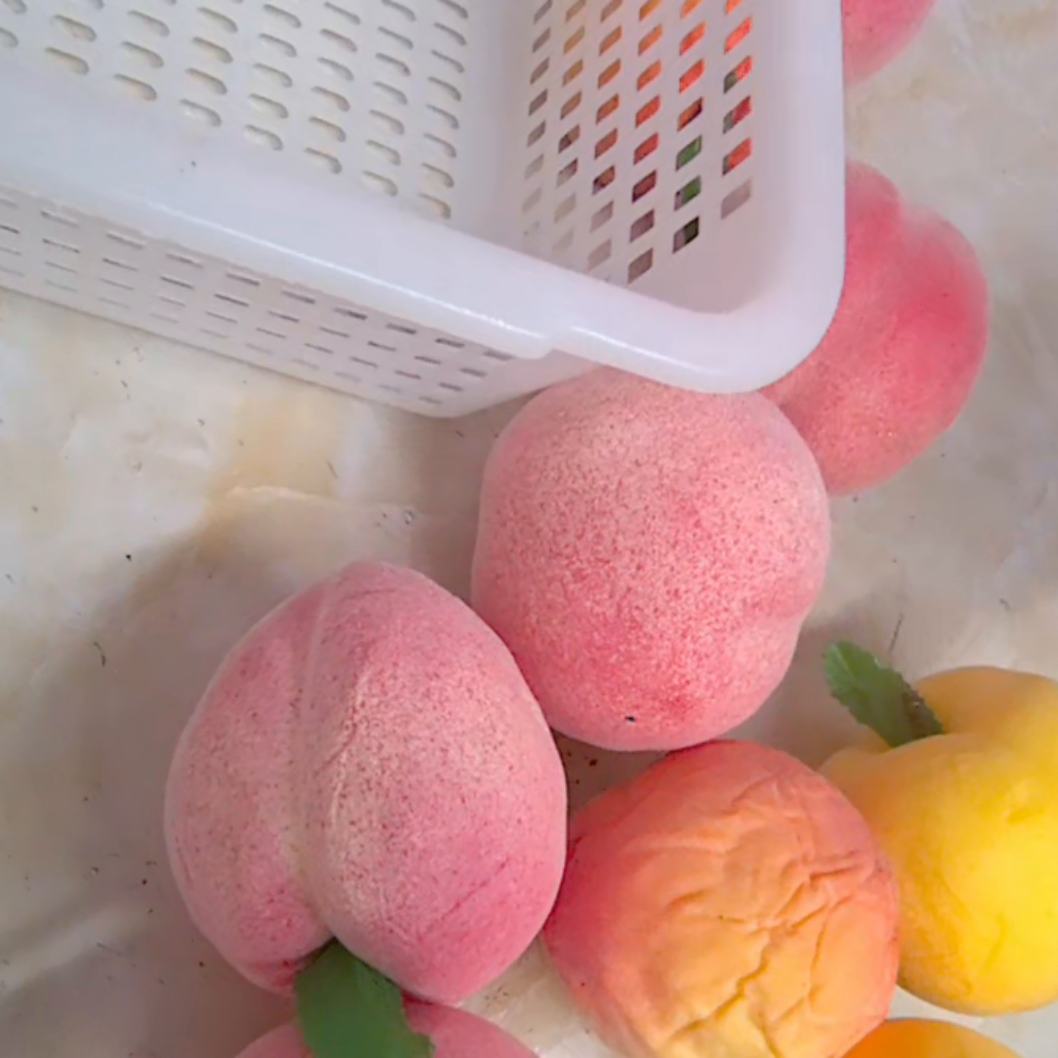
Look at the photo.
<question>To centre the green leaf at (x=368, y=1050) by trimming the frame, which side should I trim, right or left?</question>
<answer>Right.</answer>
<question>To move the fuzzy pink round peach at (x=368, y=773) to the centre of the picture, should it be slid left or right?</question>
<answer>Right.</answer>
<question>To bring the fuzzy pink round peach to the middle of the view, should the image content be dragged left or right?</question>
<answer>Right.</answer>
